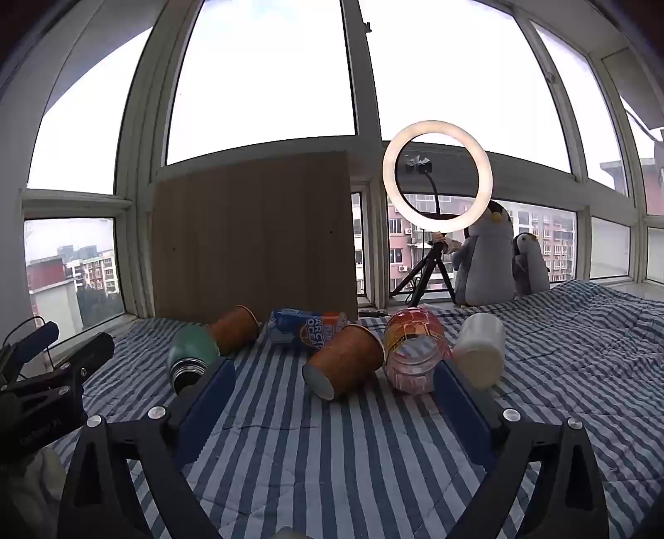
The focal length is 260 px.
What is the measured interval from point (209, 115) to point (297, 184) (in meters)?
0.40

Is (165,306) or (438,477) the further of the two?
(165,306)

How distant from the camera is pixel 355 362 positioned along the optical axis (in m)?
0.29

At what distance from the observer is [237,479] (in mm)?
159

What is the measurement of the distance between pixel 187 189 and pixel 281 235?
30.2 cm

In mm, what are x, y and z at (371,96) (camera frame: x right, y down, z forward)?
(106, -524, 554)

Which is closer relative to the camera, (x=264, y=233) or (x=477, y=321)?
(x=477, y=321)

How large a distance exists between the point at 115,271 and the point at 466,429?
87.8 centimetres

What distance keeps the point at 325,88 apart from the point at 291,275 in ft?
1.79

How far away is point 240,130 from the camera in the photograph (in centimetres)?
59.4

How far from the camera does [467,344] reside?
260 mm

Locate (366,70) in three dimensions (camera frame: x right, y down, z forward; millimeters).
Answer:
(96, -623, 535)

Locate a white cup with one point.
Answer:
(479, 350)

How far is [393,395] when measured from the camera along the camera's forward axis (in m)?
0.28

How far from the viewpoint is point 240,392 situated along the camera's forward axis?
0.30 meters

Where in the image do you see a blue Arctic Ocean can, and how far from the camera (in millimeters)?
(307, 330), 395 millimeters

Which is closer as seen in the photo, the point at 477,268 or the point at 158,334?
the point at 158,334

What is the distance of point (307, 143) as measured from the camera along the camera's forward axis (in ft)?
1.90

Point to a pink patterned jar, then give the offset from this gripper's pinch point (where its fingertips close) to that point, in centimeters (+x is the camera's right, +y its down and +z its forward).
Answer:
[415,355], offset (9.0, 3.8, 13.7)

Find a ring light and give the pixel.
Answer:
(438, 176)

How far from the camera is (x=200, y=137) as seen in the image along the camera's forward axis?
1.945 ft
